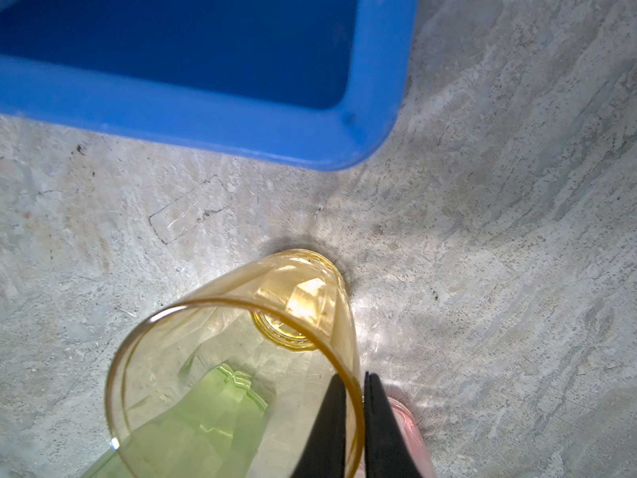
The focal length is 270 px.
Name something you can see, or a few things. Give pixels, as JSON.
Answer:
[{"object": "orange cup", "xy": [233, 343]}, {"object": "green cup", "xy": [192, 417]}]

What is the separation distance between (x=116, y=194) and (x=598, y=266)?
0.295 metres

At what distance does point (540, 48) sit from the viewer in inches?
4.87

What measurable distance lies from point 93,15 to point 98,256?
127 mm

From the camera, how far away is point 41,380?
225mm

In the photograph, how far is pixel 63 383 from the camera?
224mm

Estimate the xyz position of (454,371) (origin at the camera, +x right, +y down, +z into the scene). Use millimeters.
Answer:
(92, 83, 171)

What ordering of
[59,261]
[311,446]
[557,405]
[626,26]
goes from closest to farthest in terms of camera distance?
1. [311,446]
2. [626,26]
3. [557,405]
4. [59,261]

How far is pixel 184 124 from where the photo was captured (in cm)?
6.4

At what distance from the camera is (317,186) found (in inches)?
6.28

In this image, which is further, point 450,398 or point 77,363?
point 77,363

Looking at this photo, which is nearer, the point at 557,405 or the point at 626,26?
the point at 626,26

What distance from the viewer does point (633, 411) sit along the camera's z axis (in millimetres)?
156

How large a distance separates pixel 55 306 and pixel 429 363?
256 mm

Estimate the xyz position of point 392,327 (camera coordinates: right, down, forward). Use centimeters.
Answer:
(4.9, 5.4, 17.1)

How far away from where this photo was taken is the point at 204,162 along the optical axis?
16.8 cm

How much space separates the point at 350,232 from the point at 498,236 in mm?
88

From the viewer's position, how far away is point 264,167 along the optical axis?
163 mm
